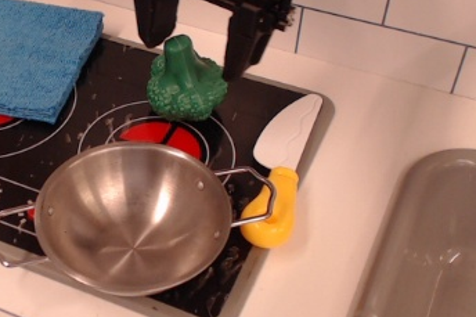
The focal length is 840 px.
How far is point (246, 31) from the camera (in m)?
0.43
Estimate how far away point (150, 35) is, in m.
0.47
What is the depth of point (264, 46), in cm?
45.6
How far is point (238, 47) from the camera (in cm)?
43.8
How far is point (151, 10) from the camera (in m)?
0.47
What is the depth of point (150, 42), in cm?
47.9
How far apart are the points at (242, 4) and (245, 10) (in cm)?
0.3
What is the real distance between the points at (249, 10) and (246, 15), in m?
0.004
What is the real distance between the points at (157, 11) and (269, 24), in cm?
7.1
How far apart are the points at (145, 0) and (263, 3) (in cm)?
7.1
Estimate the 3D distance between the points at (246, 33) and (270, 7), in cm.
1.7
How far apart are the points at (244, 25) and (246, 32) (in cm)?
0.4
